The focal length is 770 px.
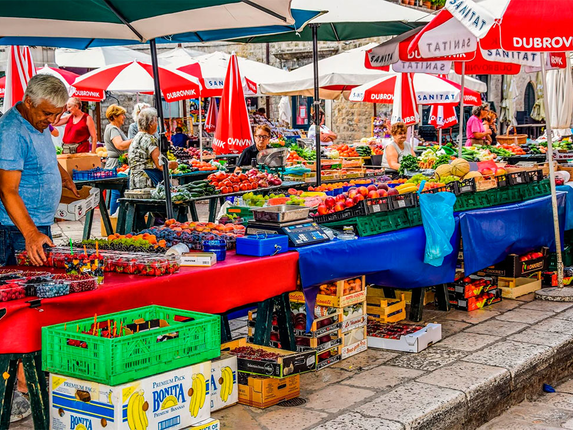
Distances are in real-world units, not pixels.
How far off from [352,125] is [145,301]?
23.1 metres

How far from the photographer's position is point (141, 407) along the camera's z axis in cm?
340

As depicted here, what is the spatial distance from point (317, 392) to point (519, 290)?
11.3 ft

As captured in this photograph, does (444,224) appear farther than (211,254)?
Yes

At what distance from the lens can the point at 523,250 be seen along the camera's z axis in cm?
762

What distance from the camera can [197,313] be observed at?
3.84 m

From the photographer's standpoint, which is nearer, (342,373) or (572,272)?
(342,373)

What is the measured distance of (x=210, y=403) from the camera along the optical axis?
164 inches

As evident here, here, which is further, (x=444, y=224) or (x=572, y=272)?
(x=572, y=272)

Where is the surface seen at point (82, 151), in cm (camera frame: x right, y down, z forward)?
(-321, -101, 1226)

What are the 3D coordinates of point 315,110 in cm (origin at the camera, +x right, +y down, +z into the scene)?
(31, -111, 824)

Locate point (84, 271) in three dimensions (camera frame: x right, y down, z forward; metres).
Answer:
(-1.07, 0.30, 4.10)

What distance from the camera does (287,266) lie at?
16.2 feet

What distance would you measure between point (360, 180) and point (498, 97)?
21.9 m

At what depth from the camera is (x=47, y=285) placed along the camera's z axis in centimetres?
366

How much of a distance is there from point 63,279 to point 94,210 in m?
8.44

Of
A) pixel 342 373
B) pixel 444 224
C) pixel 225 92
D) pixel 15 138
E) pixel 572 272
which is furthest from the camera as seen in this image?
pixel 225 92

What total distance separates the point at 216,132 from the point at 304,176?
4.93 feet

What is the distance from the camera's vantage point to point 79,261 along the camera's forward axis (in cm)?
420

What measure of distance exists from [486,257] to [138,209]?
12.6 ft

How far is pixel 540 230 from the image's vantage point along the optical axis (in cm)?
788

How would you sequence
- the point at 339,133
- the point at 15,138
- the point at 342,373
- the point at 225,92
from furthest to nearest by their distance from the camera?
1. the point at 339,133
2. the point at 225,92
3. the point at 342,373
4. the point at 15,138

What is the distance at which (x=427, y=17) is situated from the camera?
31.3ft
